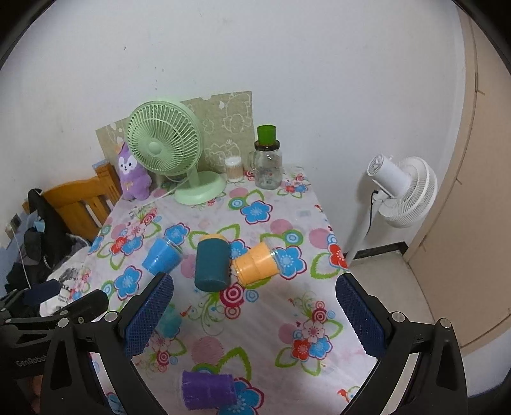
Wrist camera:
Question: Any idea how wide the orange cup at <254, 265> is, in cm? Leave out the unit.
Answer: 7.3

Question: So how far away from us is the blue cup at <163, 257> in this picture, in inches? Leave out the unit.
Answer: 14.5

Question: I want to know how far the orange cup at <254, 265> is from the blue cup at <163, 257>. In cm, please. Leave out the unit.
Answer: 18.8

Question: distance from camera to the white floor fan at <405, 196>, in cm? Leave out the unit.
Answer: 53.2

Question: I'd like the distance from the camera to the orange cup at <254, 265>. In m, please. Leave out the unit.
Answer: 0.336

